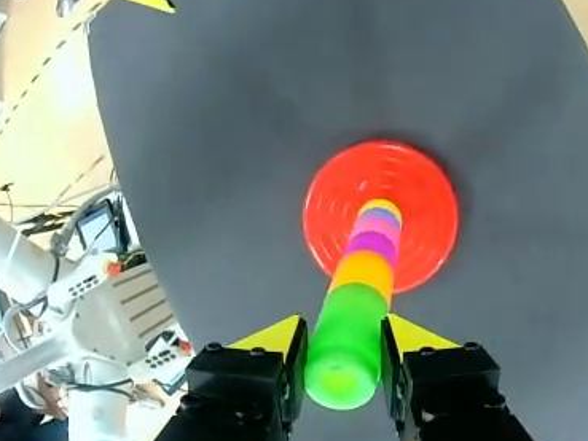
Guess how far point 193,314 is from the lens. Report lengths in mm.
470
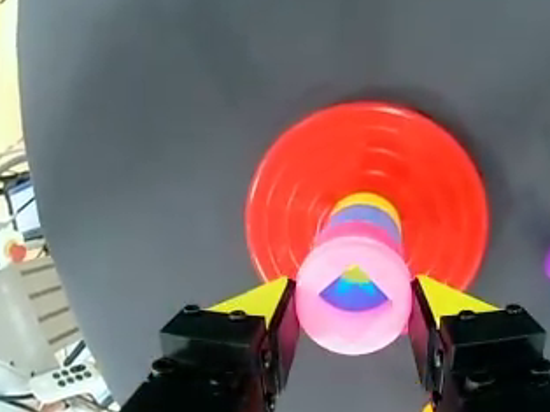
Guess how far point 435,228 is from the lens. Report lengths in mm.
224
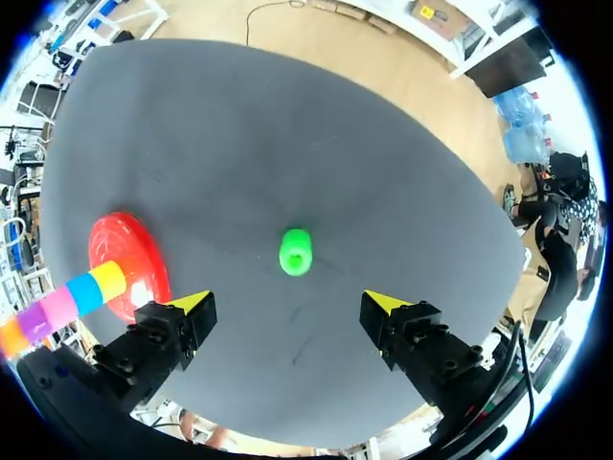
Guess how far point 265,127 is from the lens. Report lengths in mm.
179
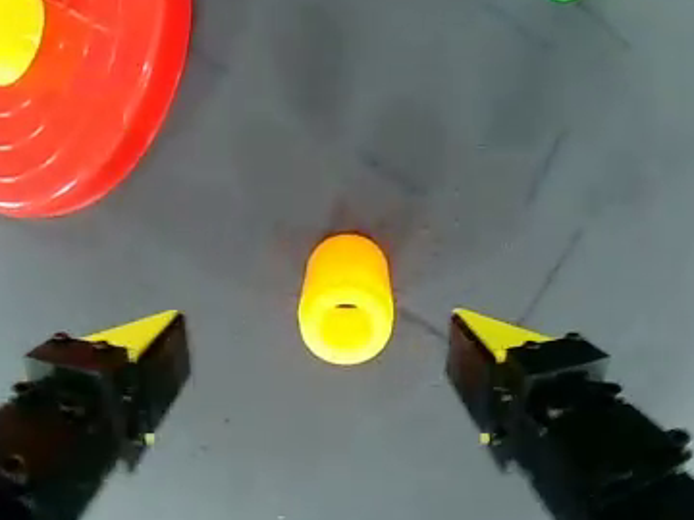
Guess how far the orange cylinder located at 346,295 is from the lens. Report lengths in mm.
119
